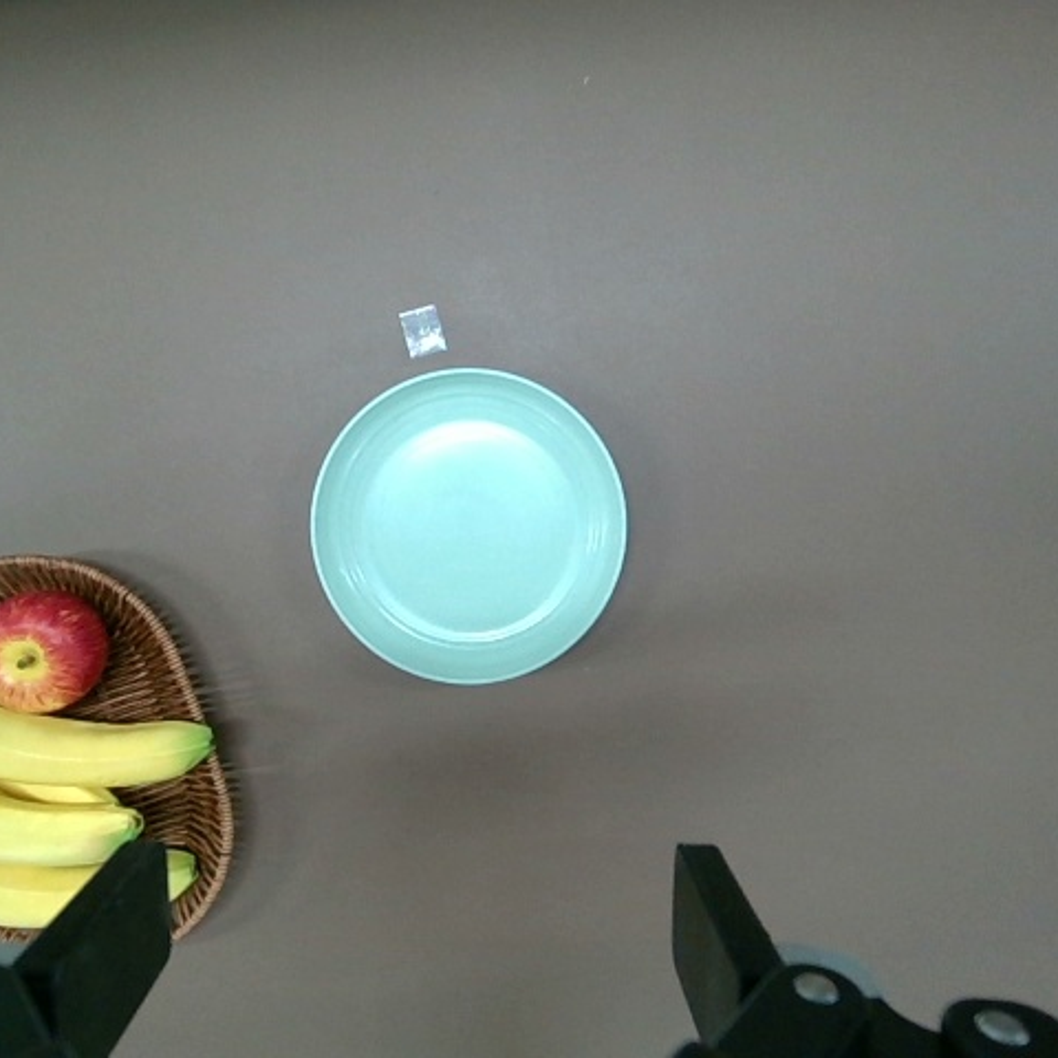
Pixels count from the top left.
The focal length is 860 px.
width of the round pale mint-green plate seen at <468, 525> in scene: 0.20 metres
camera-to-round pale mint-green plate seen at <468, 525> distance: 0.55 metres
